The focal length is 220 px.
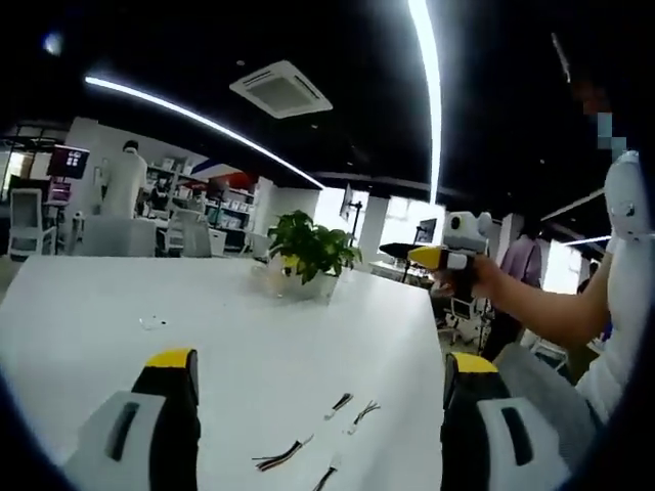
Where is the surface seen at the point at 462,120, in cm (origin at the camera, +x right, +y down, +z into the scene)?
(172.9, -169.0, 191.2)

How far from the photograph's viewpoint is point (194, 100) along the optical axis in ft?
7.960

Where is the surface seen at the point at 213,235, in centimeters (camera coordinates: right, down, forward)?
(-165.1, -28.2, 292.2)

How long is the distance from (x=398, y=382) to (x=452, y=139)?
3317 millimetres

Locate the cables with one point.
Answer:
(292, 450)

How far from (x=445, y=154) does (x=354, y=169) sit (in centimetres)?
236.4

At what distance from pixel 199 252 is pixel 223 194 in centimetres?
199.6

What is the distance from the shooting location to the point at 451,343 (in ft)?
8.541

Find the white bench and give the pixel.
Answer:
[123, 338]

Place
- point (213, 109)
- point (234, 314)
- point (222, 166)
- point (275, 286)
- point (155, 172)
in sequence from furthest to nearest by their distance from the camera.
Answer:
point (222, 166) > point (155, 172) > point (213, 109) > point (275, 286) > point (234, 314)

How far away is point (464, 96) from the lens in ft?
4.912

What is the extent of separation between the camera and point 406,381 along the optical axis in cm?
38.8

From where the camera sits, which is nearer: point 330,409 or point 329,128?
point 330,409

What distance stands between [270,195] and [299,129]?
3168 mm

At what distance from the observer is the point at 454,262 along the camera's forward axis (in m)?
0.278

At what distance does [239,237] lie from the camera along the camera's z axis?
18.522 feet

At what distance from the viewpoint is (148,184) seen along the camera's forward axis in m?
3.553

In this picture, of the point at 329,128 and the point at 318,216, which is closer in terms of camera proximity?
the point at 329,128

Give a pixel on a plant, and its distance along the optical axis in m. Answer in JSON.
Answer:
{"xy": [305, 251], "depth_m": 0.812}

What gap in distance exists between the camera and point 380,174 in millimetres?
4782
